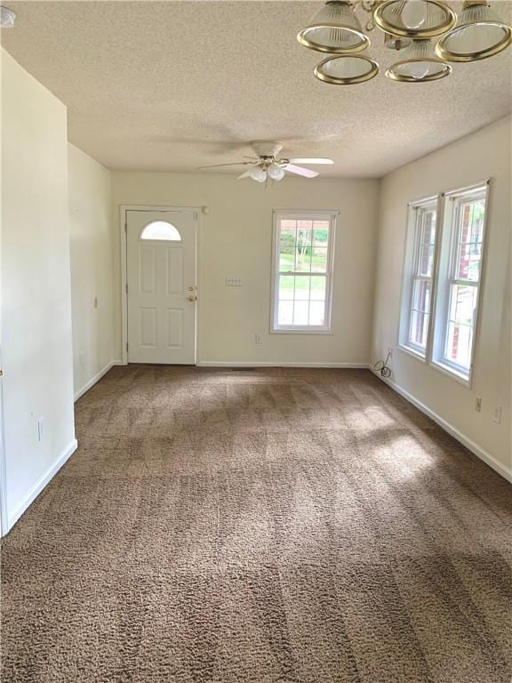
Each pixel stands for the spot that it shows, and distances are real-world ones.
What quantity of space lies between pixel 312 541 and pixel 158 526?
840mm

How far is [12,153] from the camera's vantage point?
2479 mm

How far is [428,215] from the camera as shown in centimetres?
489

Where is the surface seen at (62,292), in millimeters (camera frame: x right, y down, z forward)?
(-1342, -342, 3260)

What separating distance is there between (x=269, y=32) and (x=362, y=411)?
11.1 ft

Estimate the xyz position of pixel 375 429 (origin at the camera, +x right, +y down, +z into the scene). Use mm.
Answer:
(1050, 777, 4125)

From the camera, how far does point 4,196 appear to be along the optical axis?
7.90 ft

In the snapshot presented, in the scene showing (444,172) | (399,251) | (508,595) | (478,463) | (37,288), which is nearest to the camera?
(508,595)

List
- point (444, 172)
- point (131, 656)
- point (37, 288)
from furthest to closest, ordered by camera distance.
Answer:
point (444, 172)
point (37, 288)
point (131, 656)

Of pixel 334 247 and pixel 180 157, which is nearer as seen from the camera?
pixel 180 157

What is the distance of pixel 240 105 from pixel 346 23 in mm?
1939

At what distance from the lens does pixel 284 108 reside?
323 cm

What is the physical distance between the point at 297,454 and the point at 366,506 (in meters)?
0.82

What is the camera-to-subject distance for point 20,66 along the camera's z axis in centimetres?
257

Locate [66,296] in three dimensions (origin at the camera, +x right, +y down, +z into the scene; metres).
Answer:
(-1.35, -0.32, 3.33)

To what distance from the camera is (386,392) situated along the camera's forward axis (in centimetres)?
530

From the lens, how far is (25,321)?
267 cm

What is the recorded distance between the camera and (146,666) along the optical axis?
170 cm

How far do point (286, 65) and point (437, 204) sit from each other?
2451 mm

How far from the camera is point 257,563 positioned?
229 centimetres

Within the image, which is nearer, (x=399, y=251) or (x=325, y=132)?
(x=325, y=132)

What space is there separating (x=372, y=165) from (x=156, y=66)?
3.32 meters
